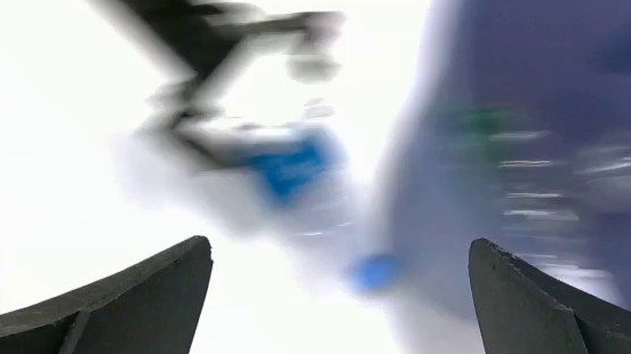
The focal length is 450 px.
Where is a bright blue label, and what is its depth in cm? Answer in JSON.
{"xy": [288, 171], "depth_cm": 43.5}
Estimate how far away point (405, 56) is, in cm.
48.4
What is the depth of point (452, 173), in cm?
45.6
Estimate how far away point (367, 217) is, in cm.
43.5
